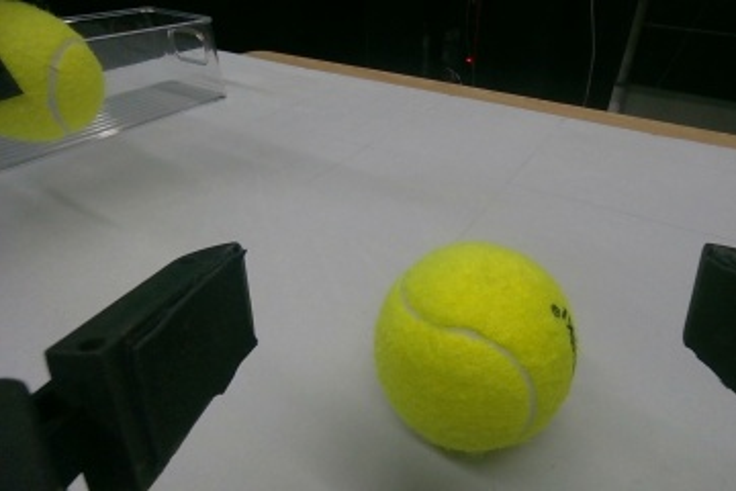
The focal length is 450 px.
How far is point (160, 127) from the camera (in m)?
0.376
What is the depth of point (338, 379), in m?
0.173
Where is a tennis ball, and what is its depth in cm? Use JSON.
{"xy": [475, 336], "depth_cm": 11.7}
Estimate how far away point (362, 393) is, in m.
0.168
